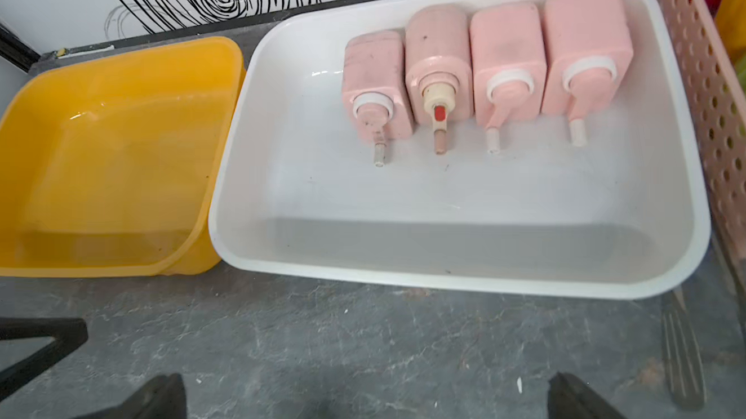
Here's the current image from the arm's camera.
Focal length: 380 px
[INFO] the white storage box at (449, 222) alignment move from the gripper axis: 7.3 cm right / 9.4 cm down
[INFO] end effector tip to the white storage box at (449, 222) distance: 25.0 cm
